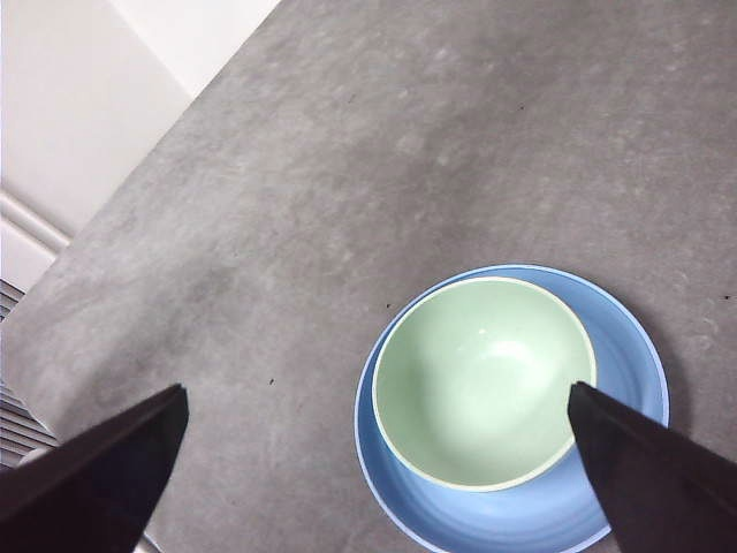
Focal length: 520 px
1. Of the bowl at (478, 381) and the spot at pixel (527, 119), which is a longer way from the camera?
The spot at pixel (527, 119).
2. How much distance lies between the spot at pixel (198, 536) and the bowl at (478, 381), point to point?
24.4 centimeters.
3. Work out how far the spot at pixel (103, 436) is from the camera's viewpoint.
9.6 centimeters.
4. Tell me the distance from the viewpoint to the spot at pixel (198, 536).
39.9 centimeters.
